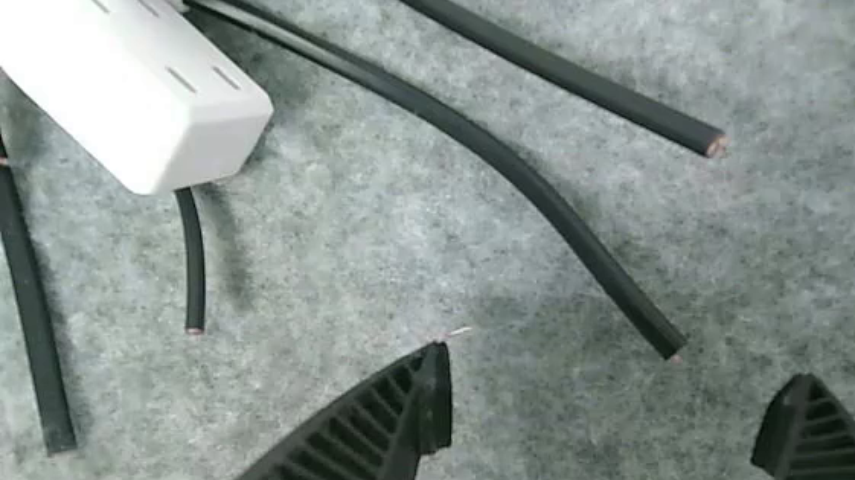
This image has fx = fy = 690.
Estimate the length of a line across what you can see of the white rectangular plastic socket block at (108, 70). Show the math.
Real size: about 3.5 cm
Opposite edges: (61, 123), (168, 5)
Apparent size = sqrt((168 - 61)^2 + (123 - 5)^2) = 159 px
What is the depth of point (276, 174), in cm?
15.6
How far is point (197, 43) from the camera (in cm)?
14.8
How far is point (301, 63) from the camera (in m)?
0.16
